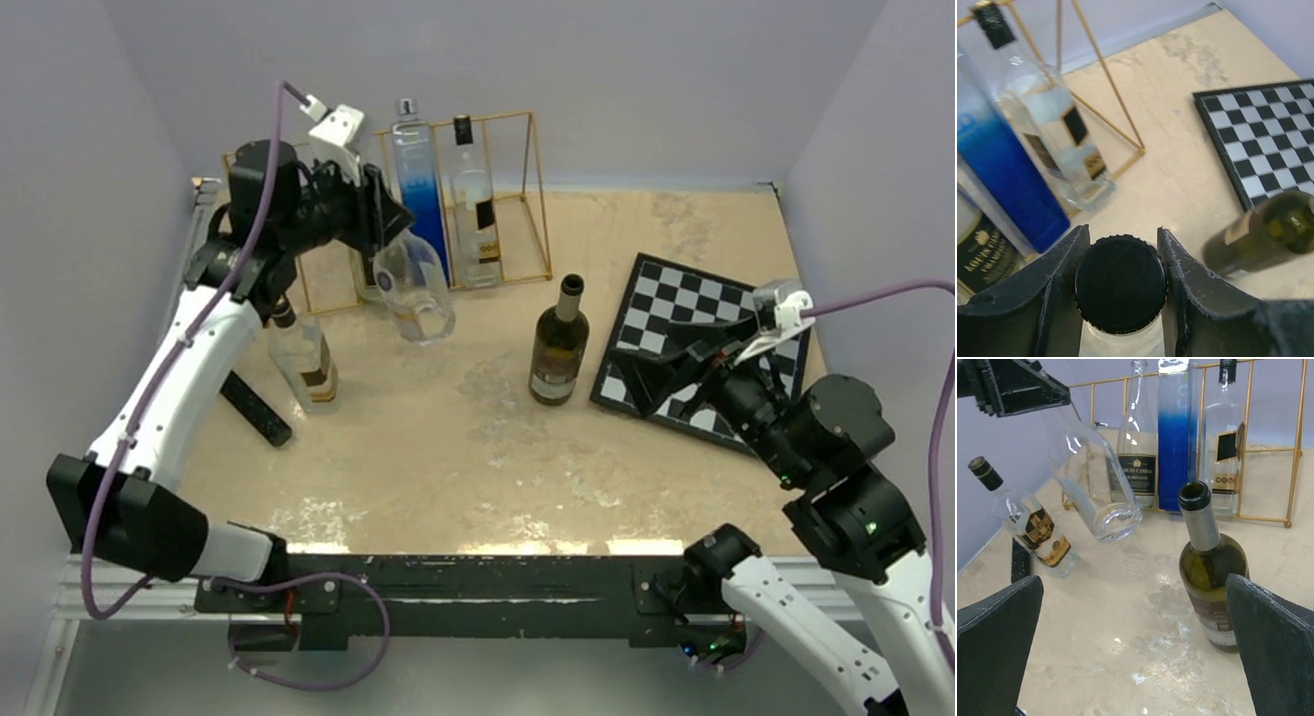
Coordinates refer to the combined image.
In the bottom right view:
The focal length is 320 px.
What's the distance between the gripper's fingertips and the black cap at <987, 474>? Answer in centimeters. Tell me briefly. -> It measures 43.5 centimetres.
